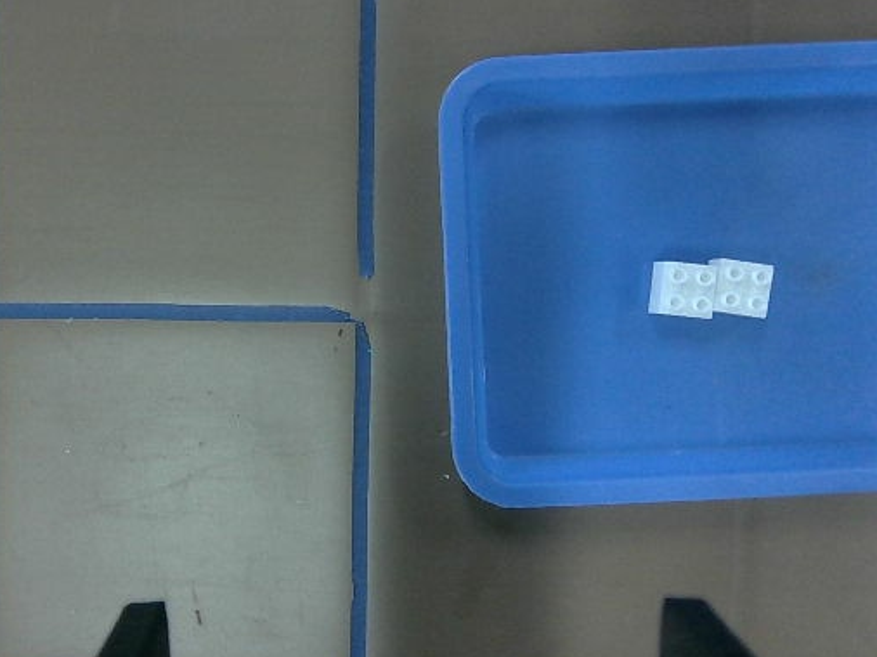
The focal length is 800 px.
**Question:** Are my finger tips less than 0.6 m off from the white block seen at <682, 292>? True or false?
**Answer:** True

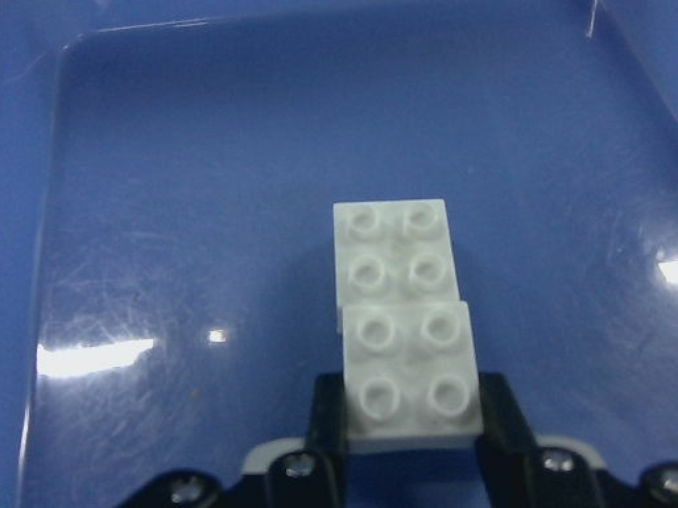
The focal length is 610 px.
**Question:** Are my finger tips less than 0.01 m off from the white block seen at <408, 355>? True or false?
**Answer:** False

